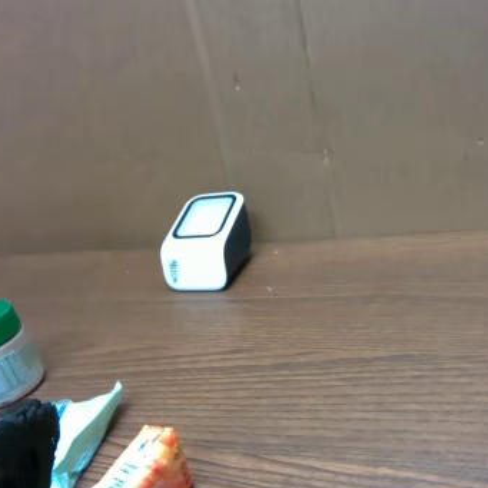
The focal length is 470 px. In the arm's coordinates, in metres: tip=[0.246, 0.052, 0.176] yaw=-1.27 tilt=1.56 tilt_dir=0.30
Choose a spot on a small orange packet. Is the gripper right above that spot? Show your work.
Small orange packet: at (143, 487)
Going straight down, the gripper lands: below the image
Gap right in the image: about -0.115 m
Gap up in the image: about 0.112 m
Image right, in the arm's axes = (cos(yaw), sin(yaw)) = (cos(-1.27), sin(-1.27)) = (0.296, -0.955)
Image up, in the arm's axes = (-sin(yaw), cos(yaw)) = (0.955, 0.296)
Move = gap right * image right + gap up * image up = -0.115 * (0.296, -0.955) + 0.112 * (0.955, 0.296) = (0.073, 0.143) m
Goal = tip + move = (0.246, 0.052) + (0.073, 0.143) = (0.319, 0.195) m
Distance to move = sqrt(0.073^2 + 0.143^2) = 0.161 m
Lined up (within 0.02 m)? 0.161 >= 0.02, so no
